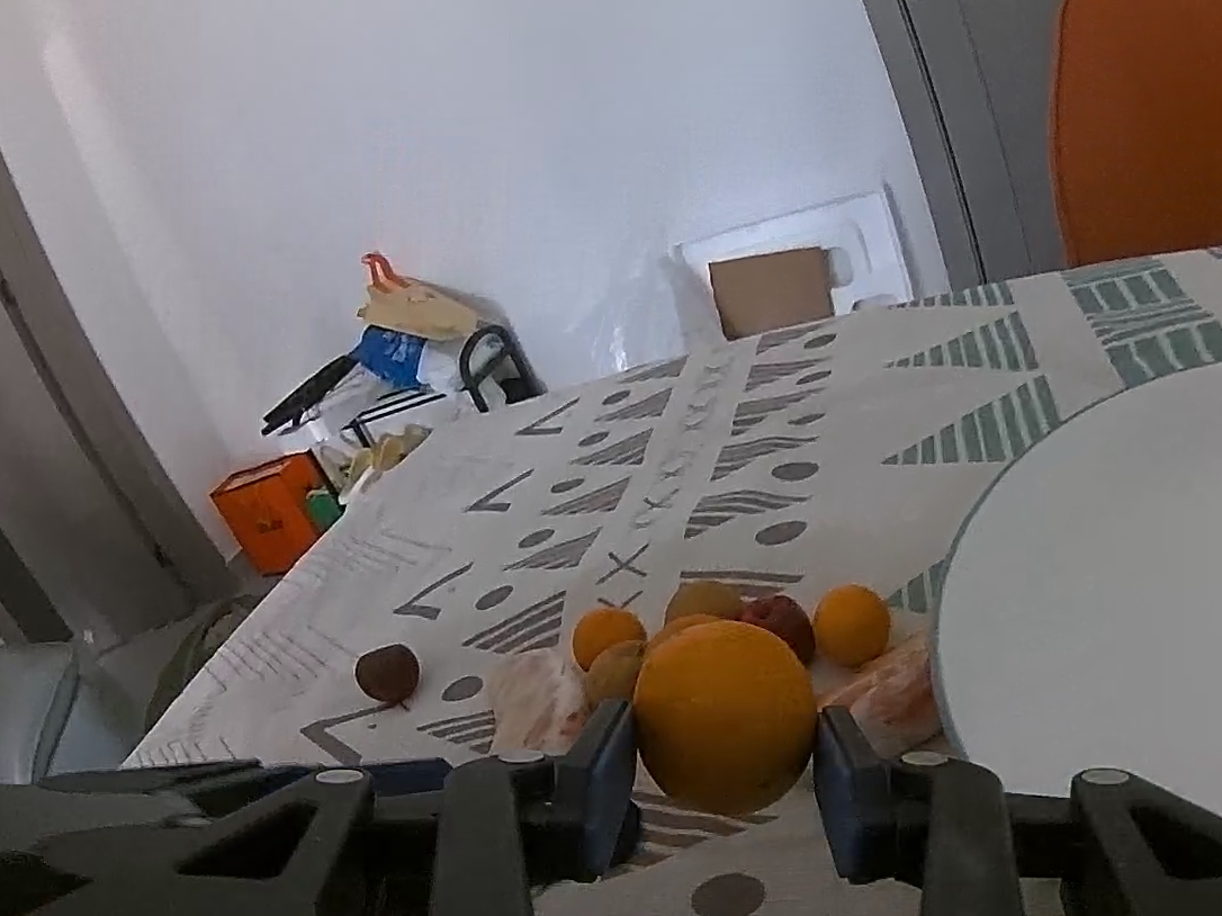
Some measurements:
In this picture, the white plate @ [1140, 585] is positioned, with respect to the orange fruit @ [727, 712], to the right.
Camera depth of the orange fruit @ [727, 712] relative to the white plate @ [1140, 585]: closer.
